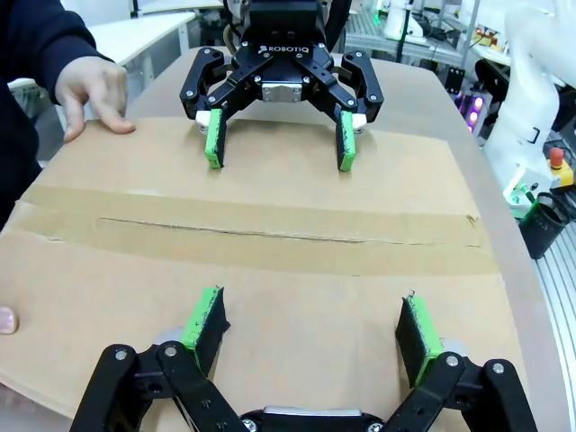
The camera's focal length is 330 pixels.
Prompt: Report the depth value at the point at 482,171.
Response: 41.1 centimeters

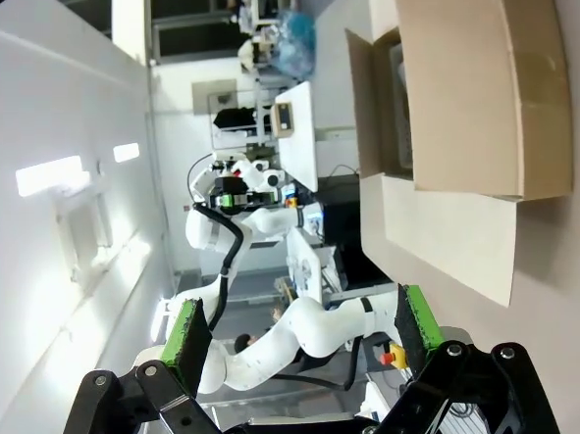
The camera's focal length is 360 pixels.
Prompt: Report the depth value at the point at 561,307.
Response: 35.3 centimeters

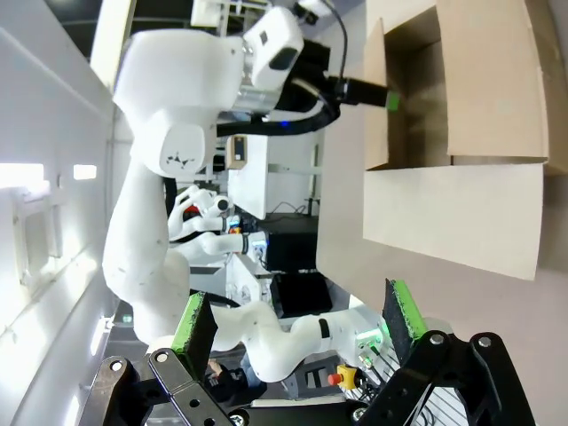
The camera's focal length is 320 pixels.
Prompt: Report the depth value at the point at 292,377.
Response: 240.9 centimeters

